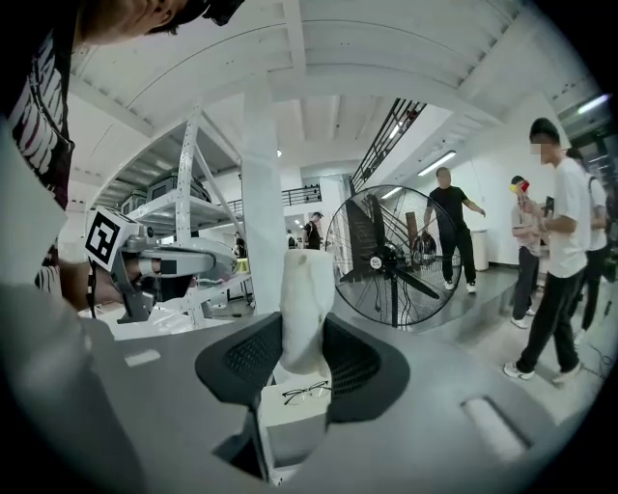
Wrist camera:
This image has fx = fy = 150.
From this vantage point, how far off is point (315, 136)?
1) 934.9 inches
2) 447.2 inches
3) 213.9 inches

3

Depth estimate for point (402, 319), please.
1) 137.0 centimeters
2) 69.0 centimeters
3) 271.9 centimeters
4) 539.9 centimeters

2

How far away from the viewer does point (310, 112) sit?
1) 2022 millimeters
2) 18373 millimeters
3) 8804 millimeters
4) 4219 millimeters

4

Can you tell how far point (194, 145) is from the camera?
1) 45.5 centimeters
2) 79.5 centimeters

1

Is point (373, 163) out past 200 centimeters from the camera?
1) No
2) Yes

2

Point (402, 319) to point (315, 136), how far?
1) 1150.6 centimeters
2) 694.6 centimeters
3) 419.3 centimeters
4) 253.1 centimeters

2

